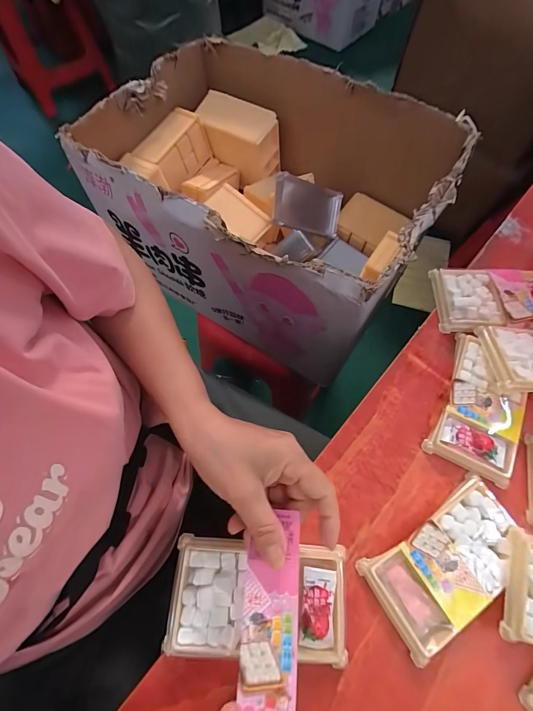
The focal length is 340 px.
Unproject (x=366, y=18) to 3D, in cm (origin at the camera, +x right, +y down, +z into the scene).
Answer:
(47.4, -160.1, 159.1)

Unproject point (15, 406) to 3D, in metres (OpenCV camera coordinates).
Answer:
(-0.129, 0.026, 0.173)

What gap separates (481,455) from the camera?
1.009 ft

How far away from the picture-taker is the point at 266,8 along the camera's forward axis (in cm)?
139.8

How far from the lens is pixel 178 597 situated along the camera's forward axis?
0.26m

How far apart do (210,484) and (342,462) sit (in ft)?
0.45

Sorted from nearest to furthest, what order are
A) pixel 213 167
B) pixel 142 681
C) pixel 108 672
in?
pixel 142 681
pixel 108 672
pixel 213 167

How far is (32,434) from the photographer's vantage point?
0.18m

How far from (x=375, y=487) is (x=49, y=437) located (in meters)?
0.26

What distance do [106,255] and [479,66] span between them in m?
1.27

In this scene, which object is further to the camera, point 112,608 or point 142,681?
point 112,608

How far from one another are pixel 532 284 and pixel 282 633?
0.42 meters

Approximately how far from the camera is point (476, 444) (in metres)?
0.31

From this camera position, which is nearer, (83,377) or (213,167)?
(83,377)

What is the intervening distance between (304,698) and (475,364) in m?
0.32

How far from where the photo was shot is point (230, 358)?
0.72 metres

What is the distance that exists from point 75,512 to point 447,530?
0.947 feet

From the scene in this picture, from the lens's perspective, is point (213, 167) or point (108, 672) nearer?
point (108, 672)

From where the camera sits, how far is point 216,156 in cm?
66.9

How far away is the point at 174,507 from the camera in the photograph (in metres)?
0.33

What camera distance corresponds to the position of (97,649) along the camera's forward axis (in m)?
0.31

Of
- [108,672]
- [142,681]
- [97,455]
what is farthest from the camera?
[108,672]

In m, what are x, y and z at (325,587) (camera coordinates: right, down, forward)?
(0.047, 0.184, 0.266)
